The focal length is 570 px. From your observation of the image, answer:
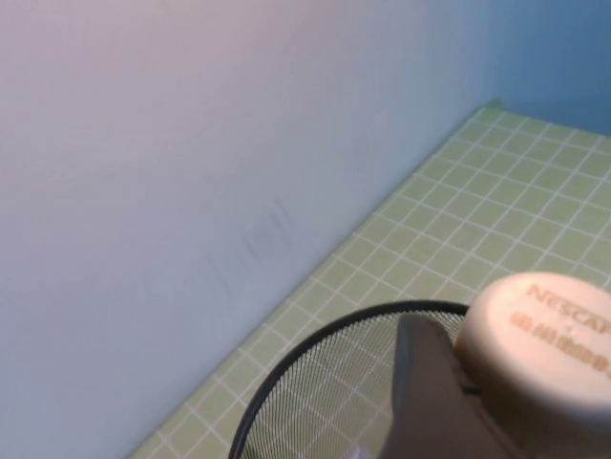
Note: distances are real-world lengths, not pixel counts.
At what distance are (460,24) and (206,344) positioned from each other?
0.54 m

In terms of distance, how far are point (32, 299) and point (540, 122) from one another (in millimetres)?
688

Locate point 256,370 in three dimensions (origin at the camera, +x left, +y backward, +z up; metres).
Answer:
(0.057, -0.720, -0.166)

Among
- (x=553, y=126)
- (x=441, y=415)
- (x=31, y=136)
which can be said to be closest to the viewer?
(x=441, y=415)

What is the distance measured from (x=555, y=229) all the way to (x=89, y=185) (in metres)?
0.53

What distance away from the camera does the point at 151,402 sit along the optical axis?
678 mm

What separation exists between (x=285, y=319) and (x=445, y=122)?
37.9cm

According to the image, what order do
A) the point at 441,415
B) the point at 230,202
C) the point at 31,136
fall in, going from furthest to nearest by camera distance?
the point at 230,202, the point at 31,136, the point at 441,415

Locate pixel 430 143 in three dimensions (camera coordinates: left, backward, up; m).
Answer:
(-0.189, -0.854, 0.138)

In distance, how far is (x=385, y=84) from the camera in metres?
0.73

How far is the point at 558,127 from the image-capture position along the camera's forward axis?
31.69 inches

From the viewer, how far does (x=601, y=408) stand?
9.3cm

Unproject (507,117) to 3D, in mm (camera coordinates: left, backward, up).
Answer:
(-301, -850, 176)

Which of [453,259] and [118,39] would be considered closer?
[118,39]

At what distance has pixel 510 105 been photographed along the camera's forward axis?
91.8 centimetres

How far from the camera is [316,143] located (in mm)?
684

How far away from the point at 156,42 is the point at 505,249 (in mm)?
469

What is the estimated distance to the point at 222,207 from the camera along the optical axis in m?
0.62

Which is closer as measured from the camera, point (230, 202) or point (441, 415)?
point (441, 415)

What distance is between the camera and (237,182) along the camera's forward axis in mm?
621

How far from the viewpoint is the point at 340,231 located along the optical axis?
796mm

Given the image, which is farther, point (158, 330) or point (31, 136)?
point (158, 330)

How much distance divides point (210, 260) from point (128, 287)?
0.10m
